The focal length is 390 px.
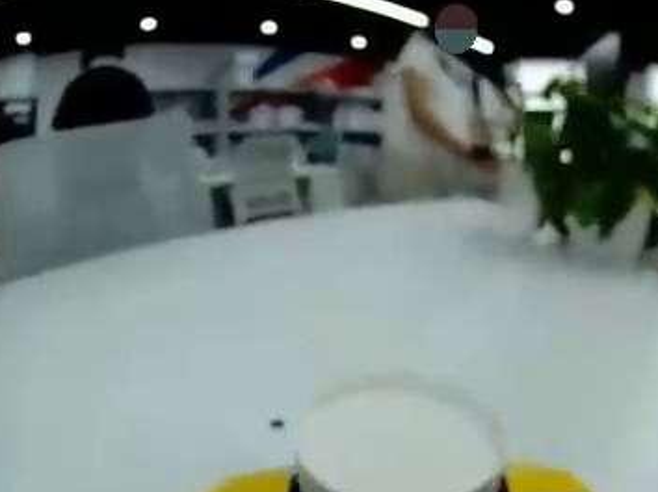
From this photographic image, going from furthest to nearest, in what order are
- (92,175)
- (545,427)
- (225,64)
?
(225,64), (92,175), (545,427)

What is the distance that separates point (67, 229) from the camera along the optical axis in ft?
2.078

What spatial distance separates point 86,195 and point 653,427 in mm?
864

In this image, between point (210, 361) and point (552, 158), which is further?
point (552, 158)

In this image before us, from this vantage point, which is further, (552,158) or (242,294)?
(552,158)

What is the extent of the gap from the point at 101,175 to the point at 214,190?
1.904 metres

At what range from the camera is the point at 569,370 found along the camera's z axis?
0.248 meters

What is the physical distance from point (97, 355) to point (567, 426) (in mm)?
372

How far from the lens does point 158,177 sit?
2.457ft

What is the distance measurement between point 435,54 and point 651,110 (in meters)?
0.991

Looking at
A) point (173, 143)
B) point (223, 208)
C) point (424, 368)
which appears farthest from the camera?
point (223, 208)

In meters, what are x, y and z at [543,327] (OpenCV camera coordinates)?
(0.197, 0.072, 0.321)

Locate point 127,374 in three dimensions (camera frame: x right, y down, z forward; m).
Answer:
(-0.163, 0.094, 0.272)

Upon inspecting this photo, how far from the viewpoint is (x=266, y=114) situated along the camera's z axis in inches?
201.29

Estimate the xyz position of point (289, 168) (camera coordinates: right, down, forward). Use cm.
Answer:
(-29.1, -55.9, 279.4)

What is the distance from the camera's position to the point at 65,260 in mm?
625

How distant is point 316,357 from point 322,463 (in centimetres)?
21.7

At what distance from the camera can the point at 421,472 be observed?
0.242ft

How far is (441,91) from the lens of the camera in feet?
4.406

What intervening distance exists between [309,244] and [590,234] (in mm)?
458

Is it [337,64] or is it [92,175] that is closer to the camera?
[92,175]

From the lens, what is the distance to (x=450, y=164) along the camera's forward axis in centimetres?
134.7

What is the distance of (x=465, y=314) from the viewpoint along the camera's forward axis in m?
0.360
